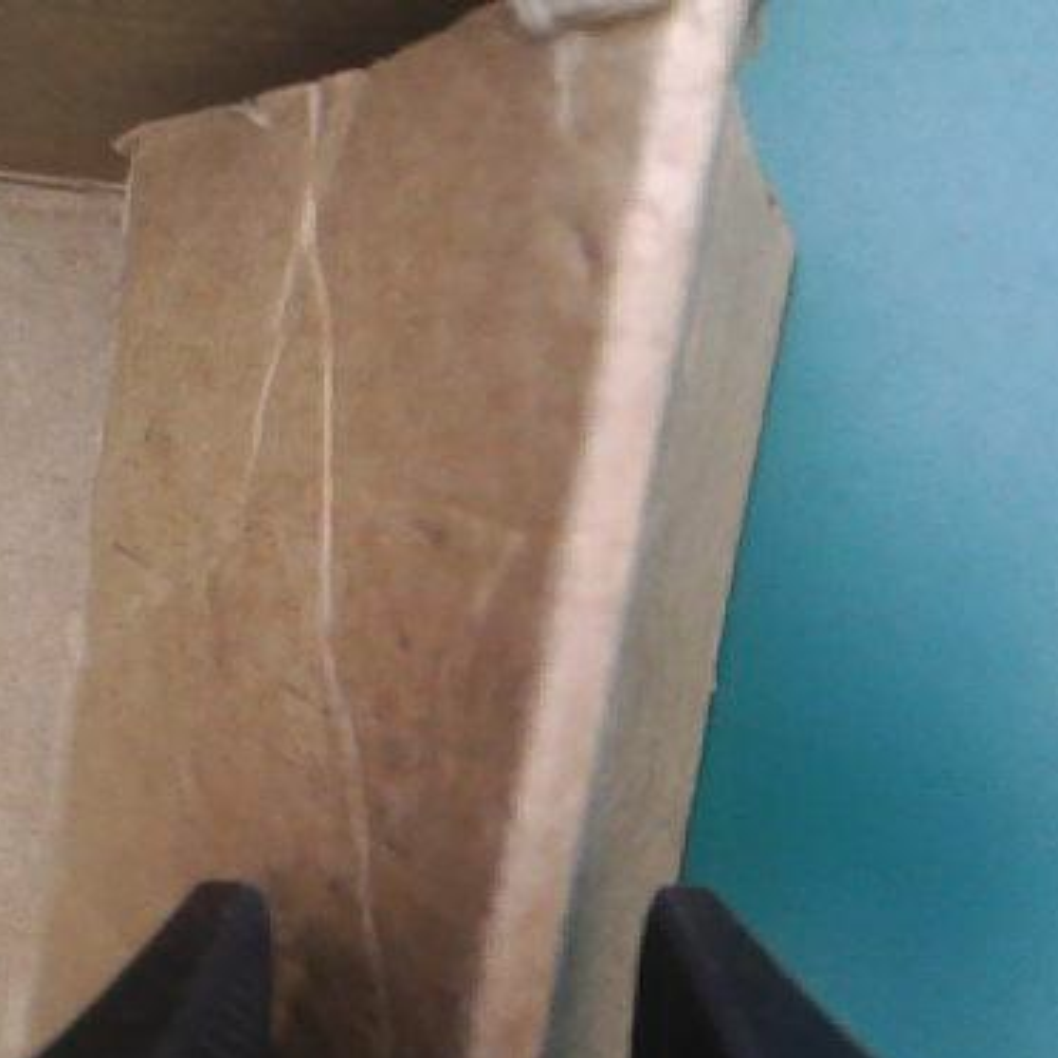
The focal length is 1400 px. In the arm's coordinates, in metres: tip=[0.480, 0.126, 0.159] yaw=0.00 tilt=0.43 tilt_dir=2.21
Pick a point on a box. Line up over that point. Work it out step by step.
Box: at (63, 519)
Going straight down, the gripper lands at: (453, 985)
Gap right in the image ≈ -0.078 m
Gap up in the image ≈ 0.044 m
Image right, in the arm's axes = (cos(yaw), sin(yaw)) = (cos(0.00), sin(0.00)) = (1.000, 0.000)
Image up, in the arm's axes = (-sin(yaw), cos(yaw)) = (0.000, 1.000)
Move = gap right · image right + gap up · image up = -0.078 · (1.000, 0.000) + 0.044 · (0.000, 1.000) = (-0.078, 0.044) m
Goal = tip + move = (0.480, 0.126) + (-0.078, 0.044) = (0.402, 0.170) m
Length of the move = √((-0.078)² + 0.044²) = 0.090 m
Already lined up (within 0.02 m)? 0.090 ≥ 0.02, so no
